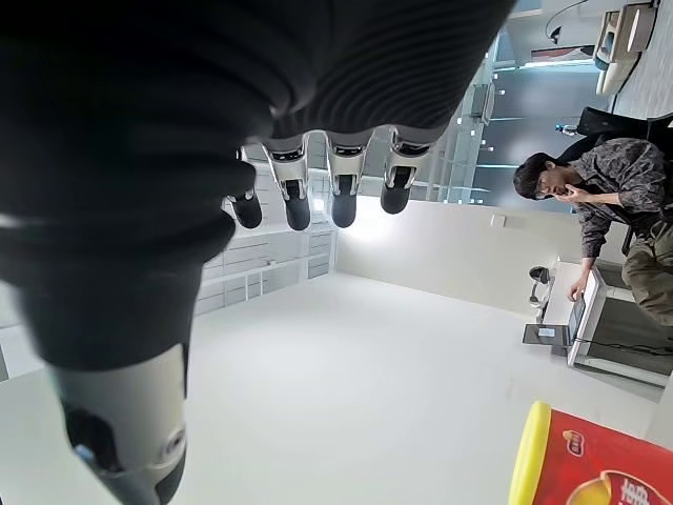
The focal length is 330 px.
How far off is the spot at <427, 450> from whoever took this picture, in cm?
around 114 cm
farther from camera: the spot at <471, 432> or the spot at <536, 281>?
the spot at <536, 281>
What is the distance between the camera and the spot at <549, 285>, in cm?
around 199 cm
